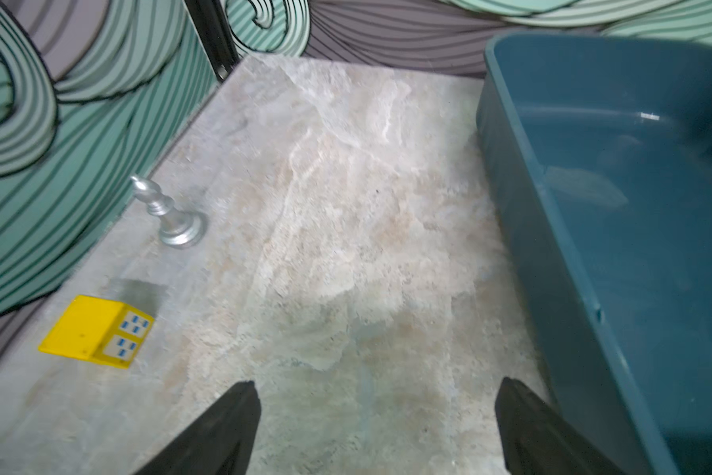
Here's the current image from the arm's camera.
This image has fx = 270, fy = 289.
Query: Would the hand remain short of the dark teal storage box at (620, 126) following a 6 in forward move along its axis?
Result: Yes.
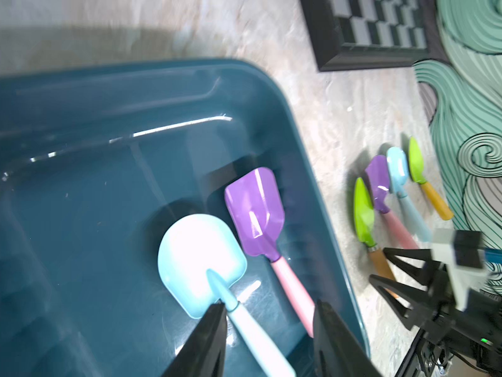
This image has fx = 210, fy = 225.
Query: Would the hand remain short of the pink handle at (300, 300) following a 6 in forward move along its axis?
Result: No.
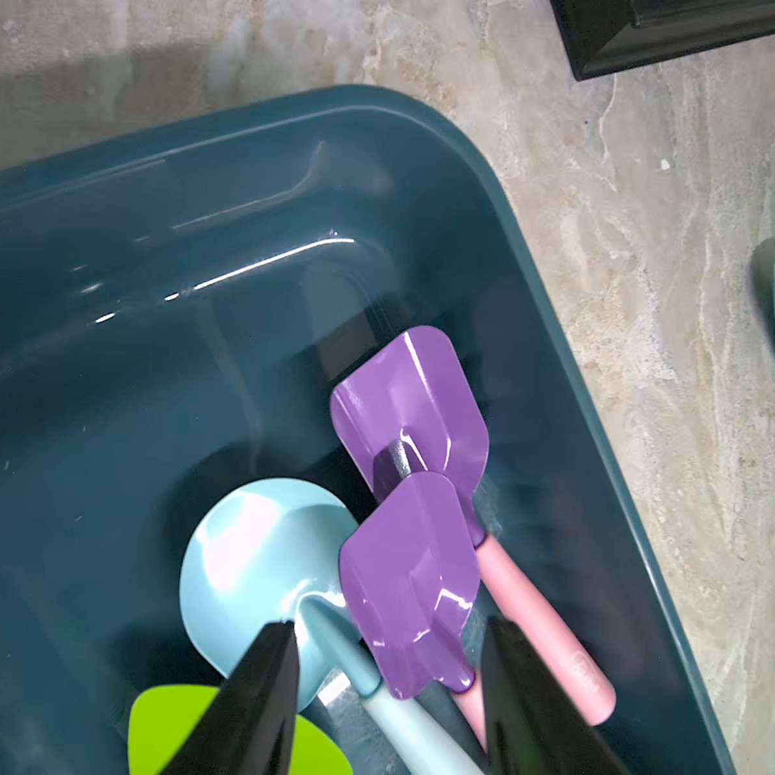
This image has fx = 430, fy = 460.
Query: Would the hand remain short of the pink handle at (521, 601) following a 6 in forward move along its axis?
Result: No.
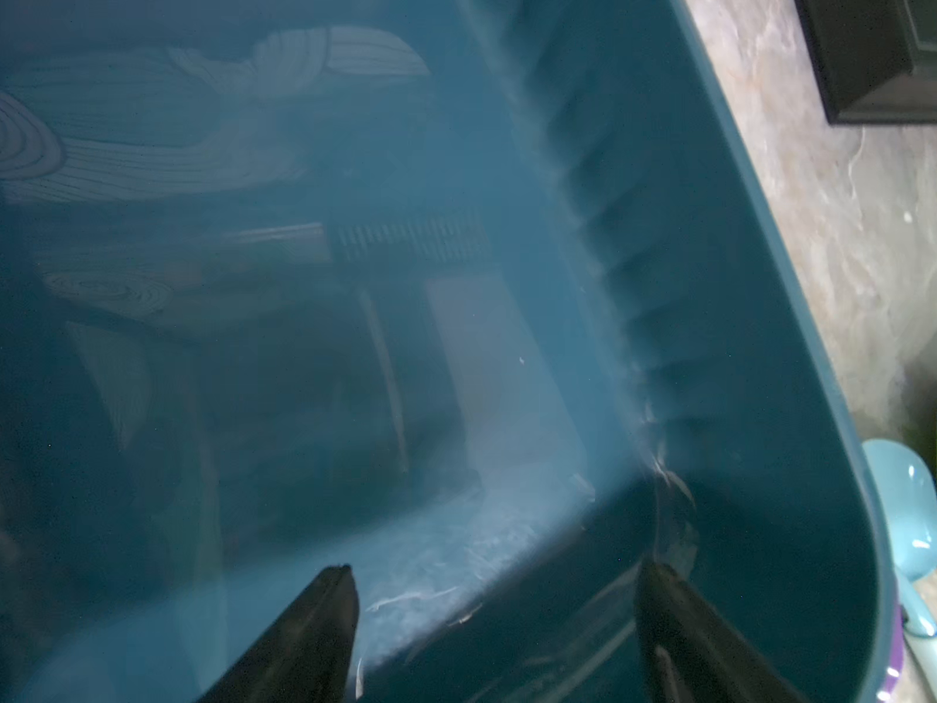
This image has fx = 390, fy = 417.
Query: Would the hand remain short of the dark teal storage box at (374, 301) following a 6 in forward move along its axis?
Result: No.
